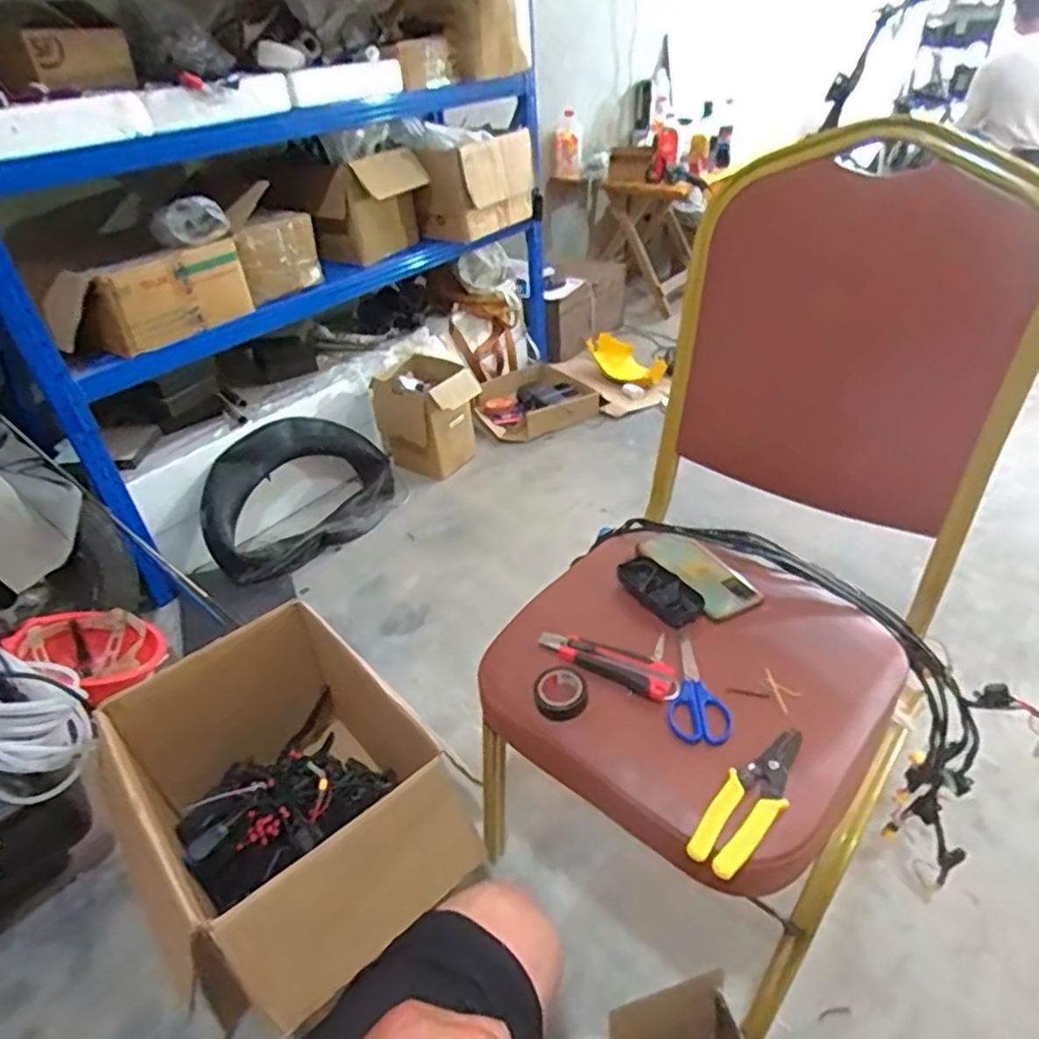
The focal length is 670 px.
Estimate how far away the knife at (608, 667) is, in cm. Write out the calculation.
Opposite edges: (541, 633), (677, 691)
Real span across the line of sight ≈ 15.9 cm
Span in the image = √((677 − 541)² + (691 − 633)²) = 148 px
Depth = focal length × real span ÷ span in the image = 670 × 15.9 ÷ 148 = 72.0 cm
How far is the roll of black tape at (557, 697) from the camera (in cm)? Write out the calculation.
Opposite edges: (532, 693), (588, 693)
Real span across the line of sight ≈ 5.7 cm
Span in the image = 588 − 532 = 56 px
Depth = focal length × real span ÷ span in the image = 670 × 5.7 ÷ 56 = 68.2 cm
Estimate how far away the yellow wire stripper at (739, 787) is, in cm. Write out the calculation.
Opposite edges: (800, 732), (709, 866)
Real span across the line of sight ≈ 14.3 cm
Span in the image = √((800 − 709)² + (866 − 732)²) = 162 px
Depth = focal length × real span ÷ span in the image = 670 × 14.3 ÷ 162 = 59.1 cm
